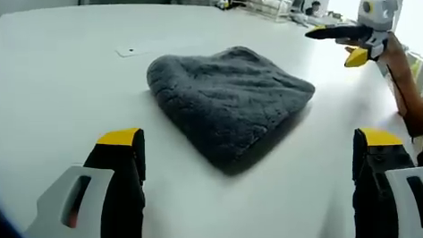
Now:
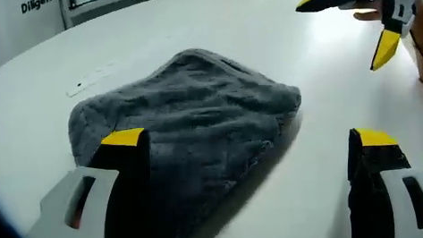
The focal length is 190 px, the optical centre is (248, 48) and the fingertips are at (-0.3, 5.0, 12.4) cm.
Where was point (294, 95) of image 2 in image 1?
[312, 85]
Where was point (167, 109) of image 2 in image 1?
[233, 75]
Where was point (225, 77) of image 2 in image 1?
[268, 68]
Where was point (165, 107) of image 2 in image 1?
[232, 74]
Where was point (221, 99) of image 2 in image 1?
[269, 78]
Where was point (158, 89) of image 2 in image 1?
[226, 63]
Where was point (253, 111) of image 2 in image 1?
[289, 87]
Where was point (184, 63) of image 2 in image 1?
[239, 54]
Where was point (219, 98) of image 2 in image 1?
[267, 77]
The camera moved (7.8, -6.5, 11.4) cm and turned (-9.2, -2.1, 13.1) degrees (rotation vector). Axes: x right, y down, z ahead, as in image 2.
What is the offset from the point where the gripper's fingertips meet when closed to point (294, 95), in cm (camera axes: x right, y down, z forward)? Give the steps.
In image 1: (312, 85)
Lens distortion: small
With the camera's turn undone = (312, 85) rotated by (9.2, 2.1, -13.1) degrees = (322, 38)
Shift in y = 38 − 95 = -57 px
Pixels from centre = 38 − 48 = -10 px
Depth = (focal length × move down − pixels from centre × move ahead) ÷ shift = (190 × (-6.5) − (-10) × 11.4) ÷ (-57) = (-1235 − (-114)) ÷ (-57) = -1121 ÷ (-57) = 19.7 cm
Right of the camera ≈ 5.1 cm
Down from the camera ≈ 5.0 cm
Offset = (right, down, depth) − fingertips = (5.1, 5.0, 19.7) − (-0.3, 5.0, 12.4) = (5.4, 0.0, 7.3) cm
Would closing now pinch that exact spot? no
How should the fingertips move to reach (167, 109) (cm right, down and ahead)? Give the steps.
In image 1: (233, 75)
Lens distortion: too large to triangulate
Depth ≈ 17.6 cm
Right of the camera ≈ -8.3 cm
Down from the camera ≈ 6.3 cm
Offset = (right, down, depth) − fingertips = (-8.3, 6.3, 17.6) − (-0.3, 5.0, 12.4) = (-8.0, 1.3, 5.2) cm
Would closing now pinch that exact spot? no
